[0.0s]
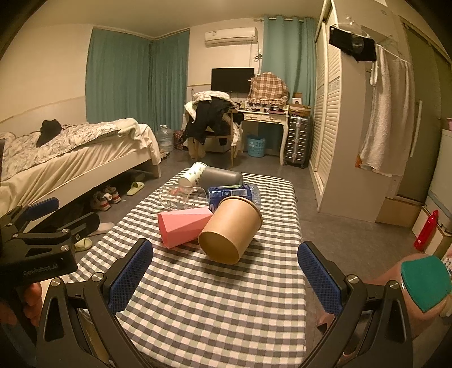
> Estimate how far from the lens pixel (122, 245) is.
Maybe 0.29 metres.
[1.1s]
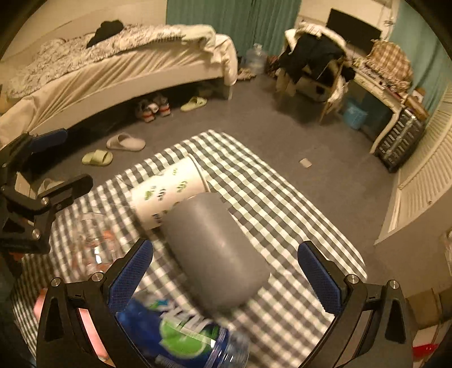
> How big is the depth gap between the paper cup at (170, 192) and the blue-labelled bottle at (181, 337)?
Something like 0.08 metres.
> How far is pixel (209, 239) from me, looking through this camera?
Maybe 0.14 metres.
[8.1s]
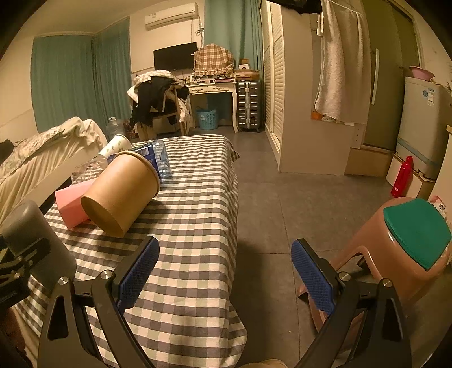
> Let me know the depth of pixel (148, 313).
Close to 0.12 metres.
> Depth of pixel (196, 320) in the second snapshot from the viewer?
It's about 0.12 metres away.
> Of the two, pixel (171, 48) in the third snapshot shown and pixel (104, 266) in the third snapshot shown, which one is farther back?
Pixel (171, 48) in the third snapshot shown is more distant.
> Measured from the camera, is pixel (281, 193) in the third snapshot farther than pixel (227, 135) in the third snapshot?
no
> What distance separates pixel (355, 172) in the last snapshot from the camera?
1.25 metres or so.
